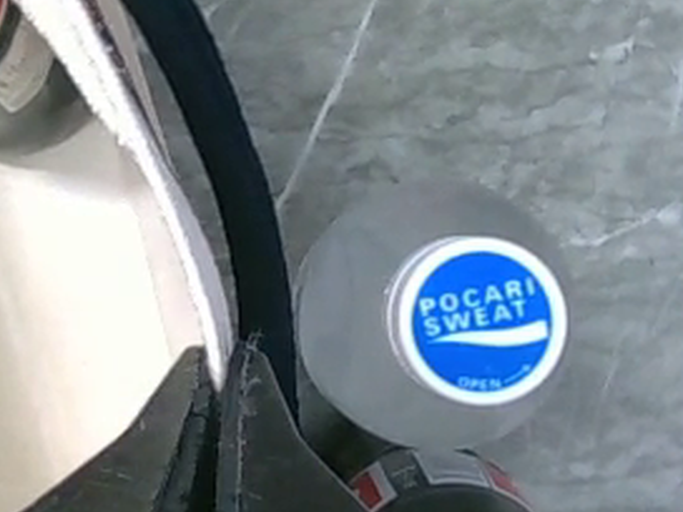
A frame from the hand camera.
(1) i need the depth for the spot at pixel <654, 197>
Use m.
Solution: 0.389 metres
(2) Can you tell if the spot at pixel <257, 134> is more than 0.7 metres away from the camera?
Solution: no
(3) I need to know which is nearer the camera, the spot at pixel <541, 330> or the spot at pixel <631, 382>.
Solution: the spot at pixel <541, 330>
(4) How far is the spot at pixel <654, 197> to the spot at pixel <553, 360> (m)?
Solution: 0.232 metres
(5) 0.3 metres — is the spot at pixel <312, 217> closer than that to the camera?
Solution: no
